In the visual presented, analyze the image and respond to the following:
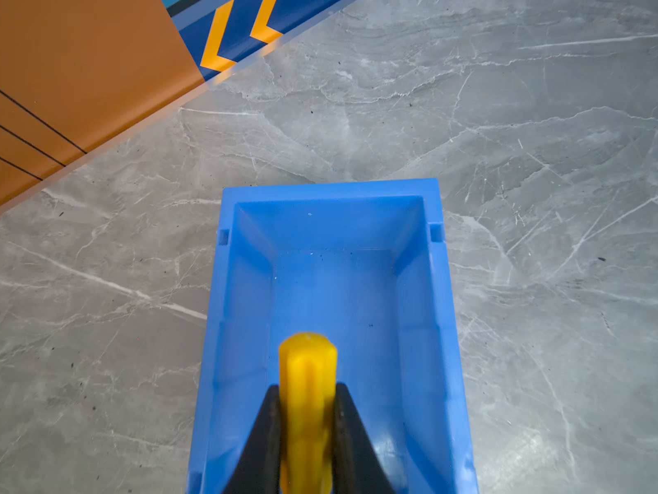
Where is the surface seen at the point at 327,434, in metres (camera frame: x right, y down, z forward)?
(-0.001, 0.044, 0.071)

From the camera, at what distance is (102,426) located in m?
0.263

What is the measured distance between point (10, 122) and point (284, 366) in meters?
0.464

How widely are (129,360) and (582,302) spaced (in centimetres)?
44.6

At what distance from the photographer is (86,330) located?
0.951ft

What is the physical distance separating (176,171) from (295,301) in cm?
22.1

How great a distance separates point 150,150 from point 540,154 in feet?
1.534

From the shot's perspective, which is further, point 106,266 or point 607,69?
point 607,69

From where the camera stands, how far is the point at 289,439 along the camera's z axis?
69mm

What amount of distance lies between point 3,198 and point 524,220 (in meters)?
0.664

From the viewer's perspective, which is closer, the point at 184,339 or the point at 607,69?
the point at 184,339

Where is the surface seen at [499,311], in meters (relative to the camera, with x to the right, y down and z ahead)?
(0.159, 0.056, 0.272)

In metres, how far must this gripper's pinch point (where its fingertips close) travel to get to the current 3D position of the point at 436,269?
0.116

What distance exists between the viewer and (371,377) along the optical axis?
0.261 m

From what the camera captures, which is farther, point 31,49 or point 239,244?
point 31,49

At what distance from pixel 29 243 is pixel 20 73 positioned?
0.185 m

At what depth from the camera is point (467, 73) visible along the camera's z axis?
34.8 cm

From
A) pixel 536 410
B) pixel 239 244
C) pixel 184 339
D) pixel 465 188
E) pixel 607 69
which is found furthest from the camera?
pixel 607 69

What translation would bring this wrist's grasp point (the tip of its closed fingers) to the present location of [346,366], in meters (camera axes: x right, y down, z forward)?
(0.023, 0.056, 0.170)

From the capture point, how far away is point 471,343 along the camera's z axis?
0.872 ft

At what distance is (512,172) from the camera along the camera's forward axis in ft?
1.016

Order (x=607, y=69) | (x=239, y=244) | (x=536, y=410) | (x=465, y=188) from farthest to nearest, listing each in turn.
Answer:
(x=607, y=69) > (x=465, y=188) > (x=536, y=410) > (x=239, y=244)

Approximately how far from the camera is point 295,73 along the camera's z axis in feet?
1.207

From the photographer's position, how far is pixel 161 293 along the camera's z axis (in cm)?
29.6

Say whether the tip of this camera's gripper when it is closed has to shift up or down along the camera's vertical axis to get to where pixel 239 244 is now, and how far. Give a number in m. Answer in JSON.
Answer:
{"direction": "up", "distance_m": 0.051}

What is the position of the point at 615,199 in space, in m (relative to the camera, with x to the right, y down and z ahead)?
(0.282, -0.044, 0.295)

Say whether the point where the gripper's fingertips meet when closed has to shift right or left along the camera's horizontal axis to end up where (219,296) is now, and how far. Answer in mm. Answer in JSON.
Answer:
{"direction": "left", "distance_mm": 67}
